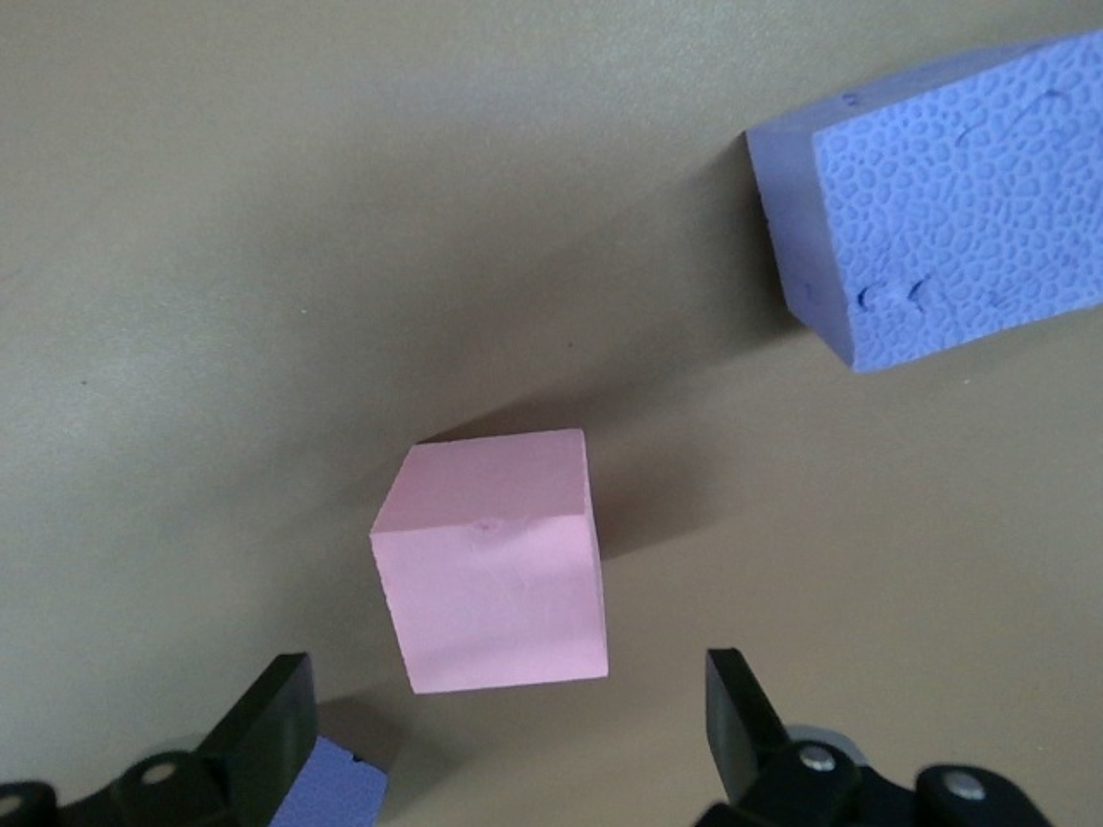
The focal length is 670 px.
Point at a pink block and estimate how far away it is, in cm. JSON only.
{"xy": [485, 541], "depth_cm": 18.3}
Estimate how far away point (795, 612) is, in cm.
26.4
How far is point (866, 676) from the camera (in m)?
0.277
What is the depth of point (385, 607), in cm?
26.7
